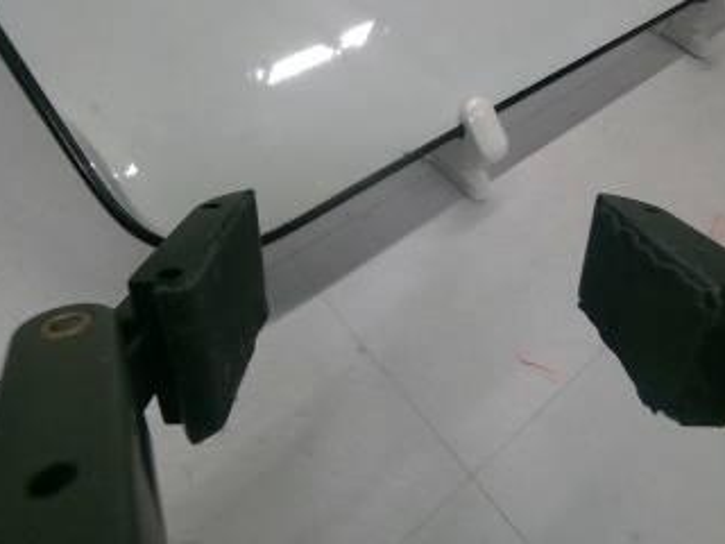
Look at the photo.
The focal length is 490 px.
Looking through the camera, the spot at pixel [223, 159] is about five inches away.
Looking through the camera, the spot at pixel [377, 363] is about six inches away.
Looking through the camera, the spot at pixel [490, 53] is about seven inches away.
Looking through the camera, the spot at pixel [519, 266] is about seven inches away.
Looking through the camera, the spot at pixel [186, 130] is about five inches away.
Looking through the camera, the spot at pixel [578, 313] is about seven inches away.
